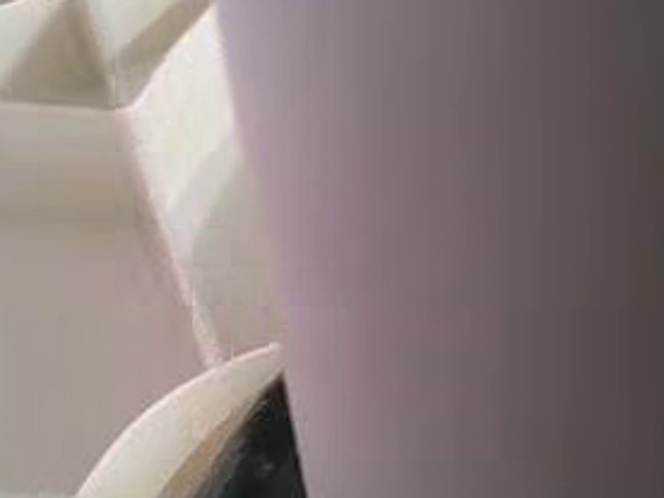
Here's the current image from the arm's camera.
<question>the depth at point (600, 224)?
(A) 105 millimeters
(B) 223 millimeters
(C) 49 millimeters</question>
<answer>(C)</answer>
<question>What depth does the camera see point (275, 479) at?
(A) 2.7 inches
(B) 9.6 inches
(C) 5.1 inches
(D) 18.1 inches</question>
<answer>(A)</answer>
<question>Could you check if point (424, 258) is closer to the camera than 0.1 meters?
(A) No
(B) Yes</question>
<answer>(B)</answer>
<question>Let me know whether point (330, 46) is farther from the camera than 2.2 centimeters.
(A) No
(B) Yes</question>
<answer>(B)</answer>
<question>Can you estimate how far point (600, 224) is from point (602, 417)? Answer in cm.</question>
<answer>1.2 centimeters.</answer>
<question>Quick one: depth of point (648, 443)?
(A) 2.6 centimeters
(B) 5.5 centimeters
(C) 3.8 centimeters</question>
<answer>(B)</answer>
